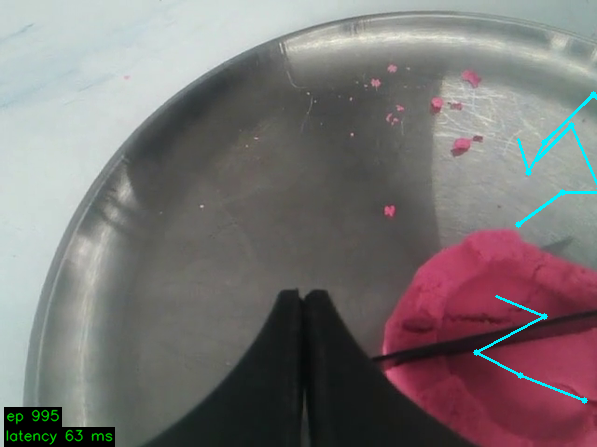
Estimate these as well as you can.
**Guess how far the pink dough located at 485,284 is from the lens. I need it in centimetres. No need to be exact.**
14

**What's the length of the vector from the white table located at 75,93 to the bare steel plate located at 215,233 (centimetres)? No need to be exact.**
11

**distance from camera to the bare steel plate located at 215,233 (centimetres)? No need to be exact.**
17

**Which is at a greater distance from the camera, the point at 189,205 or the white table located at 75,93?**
white table located at 75,93

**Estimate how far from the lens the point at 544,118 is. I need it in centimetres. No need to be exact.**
18

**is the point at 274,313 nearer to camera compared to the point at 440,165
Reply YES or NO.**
YES

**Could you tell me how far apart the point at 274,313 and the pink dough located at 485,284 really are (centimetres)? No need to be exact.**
8

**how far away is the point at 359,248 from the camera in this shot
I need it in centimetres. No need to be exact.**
16

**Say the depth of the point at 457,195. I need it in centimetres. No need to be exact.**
17

